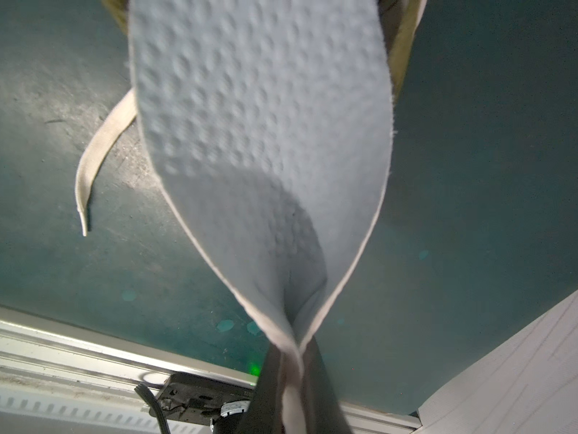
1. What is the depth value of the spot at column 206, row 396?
280 millimetres.
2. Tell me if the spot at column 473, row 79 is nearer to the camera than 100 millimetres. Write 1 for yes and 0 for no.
0
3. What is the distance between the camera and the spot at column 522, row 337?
355 millimetres.
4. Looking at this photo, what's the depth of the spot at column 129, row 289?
202 millimetres.
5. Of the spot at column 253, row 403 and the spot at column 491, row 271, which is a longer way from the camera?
The spot at column 491, row 271.
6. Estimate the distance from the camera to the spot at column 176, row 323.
228 millimetres.
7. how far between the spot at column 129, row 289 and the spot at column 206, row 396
161 millimetres.
